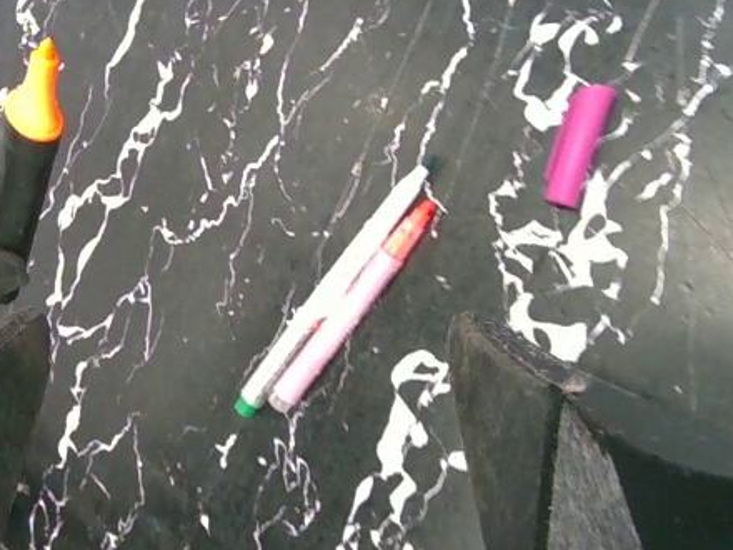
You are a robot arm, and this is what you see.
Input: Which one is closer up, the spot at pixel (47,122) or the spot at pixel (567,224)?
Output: The spot at pixel (47,122) is nearer the lens.
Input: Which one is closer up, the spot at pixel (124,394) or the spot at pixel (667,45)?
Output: The spot at pixel (667,45) is nearer the lens.
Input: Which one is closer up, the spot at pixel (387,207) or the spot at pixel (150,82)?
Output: The spot at pixel (387,207) is nearer the lens.
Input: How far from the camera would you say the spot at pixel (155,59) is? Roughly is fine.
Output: It's 14 inches away.
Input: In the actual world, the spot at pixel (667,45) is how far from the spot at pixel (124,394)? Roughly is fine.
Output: Approximately 11 inches.
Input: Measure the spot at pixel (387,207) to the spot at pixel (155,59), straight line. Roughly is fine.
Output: Roughly 6 inches in a straight line.
